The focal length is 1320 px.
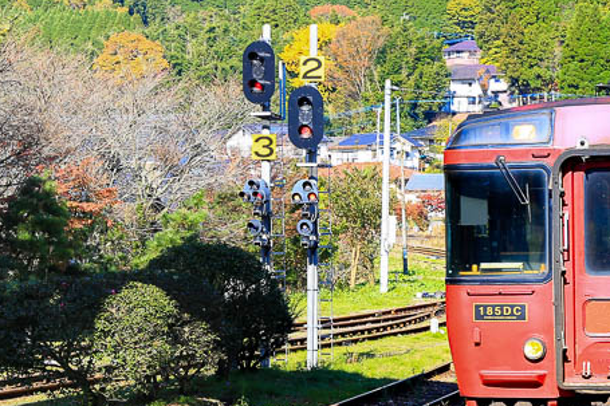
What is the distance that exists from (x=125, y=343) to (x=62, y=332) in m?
0.85

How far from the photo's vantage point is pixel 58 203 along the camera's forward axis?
31.3 meters

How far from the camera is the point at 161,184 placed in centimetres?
4339

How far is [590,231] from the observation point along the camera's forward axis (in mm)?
11574

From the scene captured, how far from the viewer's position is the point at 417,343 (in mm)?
32300

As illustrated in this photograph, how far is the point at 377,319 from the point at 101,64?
40041mm

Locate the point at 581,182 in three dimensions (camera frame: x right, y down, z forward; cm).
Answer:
(239, -17, 1161)

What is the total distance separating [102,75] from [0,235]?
19.4m

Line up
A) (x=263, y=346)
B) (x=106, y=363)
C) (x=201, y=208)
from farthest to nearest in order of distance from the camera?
(x=201, y=208)
(x=263, y=346)
(x=106, y=363)

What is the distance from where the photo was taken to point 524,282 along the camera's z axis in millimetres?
11553

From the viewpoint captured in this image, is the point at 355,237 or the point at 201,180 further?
the point at 355,237

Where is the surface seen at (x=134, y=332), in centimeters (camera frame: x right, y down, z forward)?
(-225, 172, 1735)

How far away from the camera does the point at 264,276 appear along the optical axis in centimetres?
2228

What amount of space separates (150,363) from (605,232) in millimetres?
7656

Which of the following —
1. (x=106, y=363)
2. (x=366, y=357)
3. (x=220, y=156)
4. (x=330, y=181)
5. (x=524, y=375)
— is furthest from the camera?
(x=330, y=181)

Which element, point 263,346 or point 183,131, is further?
point 183,131

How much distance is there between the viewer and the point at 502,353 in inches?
456

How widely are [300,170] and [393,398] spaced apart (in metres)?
27.0

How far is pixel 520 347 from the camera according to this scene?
11.5 m

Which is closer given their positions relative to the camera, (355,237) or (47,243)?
(47,243)

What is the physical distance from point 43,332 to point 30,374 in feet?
3.24

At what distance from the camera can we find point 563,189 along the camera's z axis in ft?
38.1

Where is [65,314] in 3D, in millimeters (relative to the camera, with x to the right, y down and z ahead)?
(-3123, 1448, 17080)
